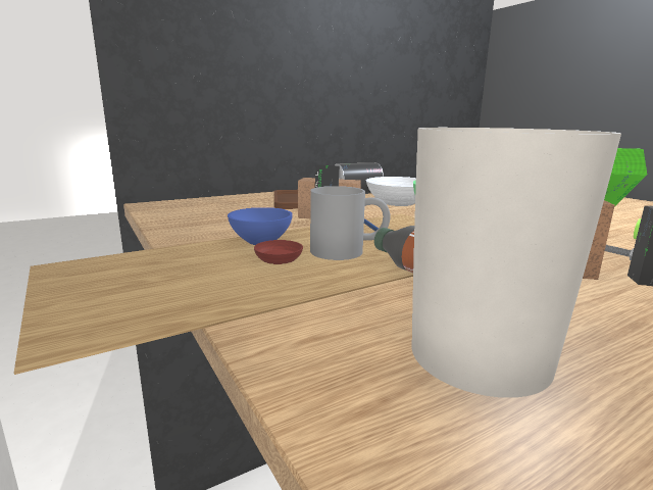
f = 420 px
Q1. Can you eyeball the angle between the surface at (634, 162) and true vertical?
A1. About 40 degrees.

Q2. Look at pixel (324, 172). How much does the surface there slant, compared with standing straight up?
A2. About 11 degrees.

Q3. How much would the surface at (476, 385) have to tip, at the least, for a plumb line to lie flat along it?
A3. About 3 degrees.

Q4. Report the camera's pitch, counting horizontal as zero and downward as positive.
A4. About 17 degrees.

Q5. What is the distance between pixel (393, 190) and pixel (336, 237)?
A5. About 14 inches.

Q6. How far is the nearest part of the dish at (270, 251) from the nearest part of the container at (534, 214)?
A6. About 8 inches.

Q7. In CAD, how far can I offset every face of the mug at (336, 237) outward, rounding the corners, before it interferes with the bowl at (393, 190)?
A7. About 11 inches.

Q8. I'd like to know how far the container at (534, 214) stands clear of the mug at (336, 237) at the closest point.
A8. About 7 inches.

